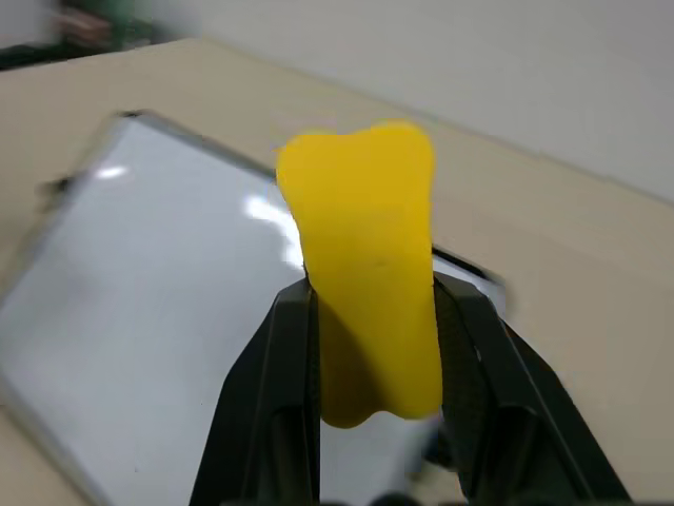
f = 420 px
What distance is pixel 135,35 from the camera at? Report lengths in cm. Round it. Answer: 84 cm.
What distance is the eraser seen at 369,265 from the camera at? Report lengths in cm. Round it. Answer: 9 cm.
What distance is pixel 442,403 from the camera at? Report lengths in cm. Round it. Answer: 9 cm.
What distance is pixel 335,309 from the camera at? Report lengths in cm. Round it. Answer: 9 cm.
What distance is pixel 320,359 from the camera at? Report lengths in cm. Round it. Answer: 9 cm.
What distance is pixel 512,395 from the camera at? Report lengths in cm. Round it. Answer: 6 cm.
